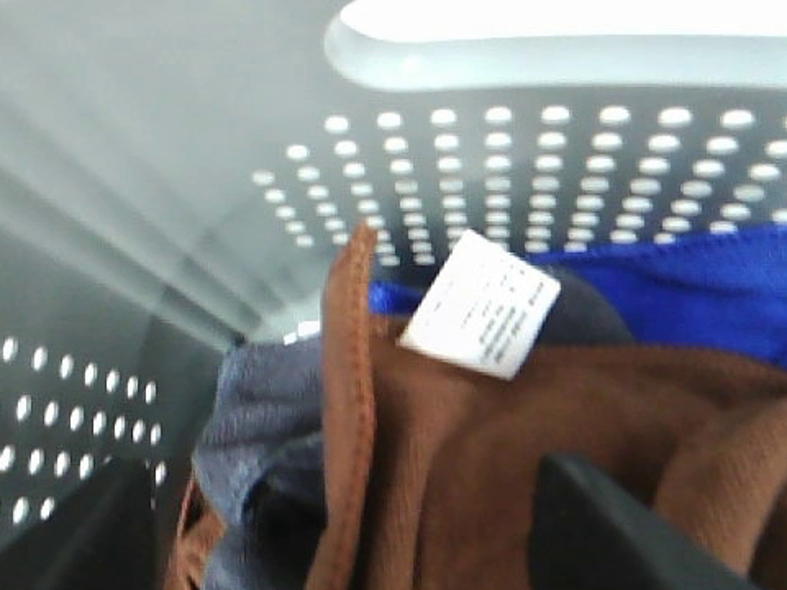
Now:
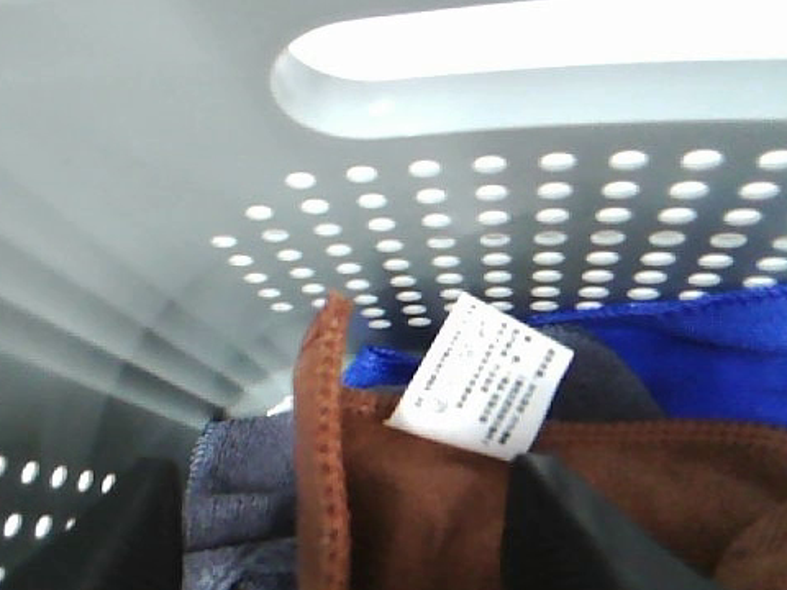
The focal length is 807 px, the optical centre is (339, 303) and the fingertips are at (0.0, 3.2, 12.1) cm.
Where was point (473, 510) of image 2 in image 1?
[471, 416]
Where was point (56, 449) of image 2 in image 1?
[111, 356]
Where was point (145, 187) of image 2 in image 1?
[204, 126]
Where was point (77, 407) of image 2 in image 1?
[128, 321]
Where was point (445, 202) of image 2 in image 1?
[457, 148]
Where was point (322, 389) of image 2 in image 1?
[352, 303]
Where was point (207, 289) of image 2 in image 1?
[242, 221]
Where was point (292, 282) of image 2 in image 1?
[317, 218]
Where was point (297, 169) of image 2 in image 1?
[335, 114]
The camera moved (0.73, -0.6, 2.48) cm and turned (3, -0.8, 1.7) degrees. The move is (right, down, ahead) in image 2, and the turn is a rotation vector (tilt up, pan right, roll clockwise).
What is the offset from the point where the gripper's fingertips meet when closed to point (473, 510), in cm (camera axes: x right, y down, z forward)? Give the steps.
Same point in image 1: (471, 416)
Lens distortion: small
Without the rotation = (471, 416) rotated by (-3, 0.8, -1.7) degrees = (488, 456)
Shift in y = 456 - 510 = -54 px
Pixels from centre = 456 - 303 = 153 px
Depth = (focal length * move down - pixels from centre * move ahead) / shift = (807 * (-0.6) - 153 * 2.48) / (-54) = (-484.2 - 379.44) / (-54) = -863.64 / (-54) = 16.0 cm
Right of the camera = (x - centre x) * depth / focal length = (473 - 339) * 16.0 / 807 = 2.7 cm
Down from the camera = (y - centre y) * depth / focal length = (510 - 303) * 16.0 / 807 = 4.1 cm
Offset = (right, down, depth) - fingertips = (2.7, 4.1, 16.0) - (0.0, 3.2, 12.1) = (2.7, 0.9, 3.9) cm
Between the fingers? no
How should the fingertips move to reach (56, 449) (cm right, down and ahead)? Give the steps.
Same point in image 1: (111, 356)
Lens distortion: small
Without the rotation = (111, 356) rotated by (-3, 0.8, -1.7) degrees = (124, 405)
Shift in x = 124 - 56 = 68 px
Pixels from centre = 124 - 339 = -215 px
Depth = (focal length * move right - pixels from centre * move ahead) / shift = (807 * 0.73 - (-215) * 2.48) / 68 = (589.11 - (-533.2)) / 68 = 1122.31 / 68 = 16.5 cm
Right of the camera = (x - centre x) * depth / focal length = (56 - 339) * 16.5 / 807 = -5.8 cm
Down from the camera = (y - centre y) * depth / focal length = (449 - 303) * 16.5 / 807 = 3.0 cm
Offset = (right, down, depth) - fingertips = (-5.8, 3.0, 16.5) - (0.0, 3.2, 12.1) = (-5.8, -0.2, 4.4) cm
Between the fingers? no
